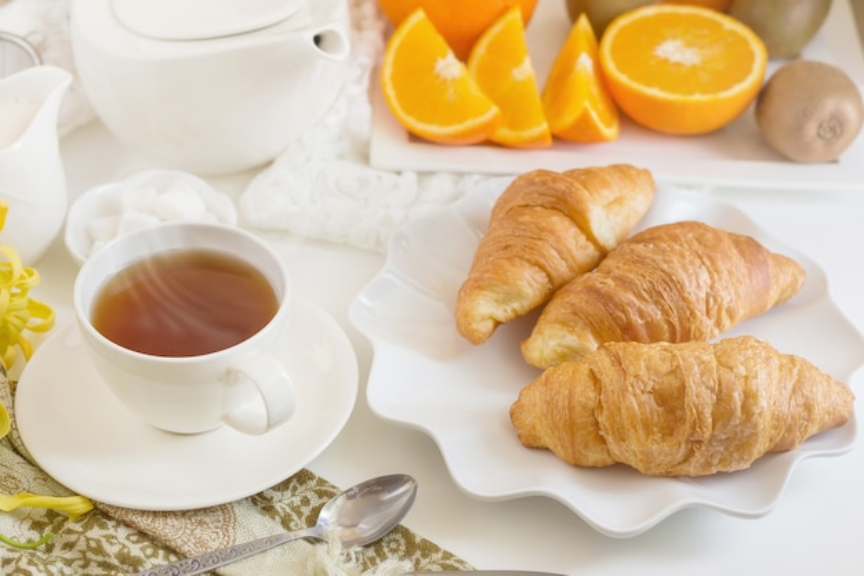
gripper aperture needed for the kiwi fuzzy skin at pixel [809, 111]? Answer in a sentence. -> The breadth of the kiwi fuzzy skin at pixel [809, 111] is about 5.6 cm.
How long would the white saucer at pixel [167, 457] be if I held it up to a ruler? Answer in a sentence. -> End to end, the white saucer at pixel [167, 457] spans about 14.1 cm.
What distance is the cup handle at pixel [258, 395] from the camera at? Answer in a sentence. -> The camera sees the cup handle at pixel [258, 395] at a depth of 70.9 cm.
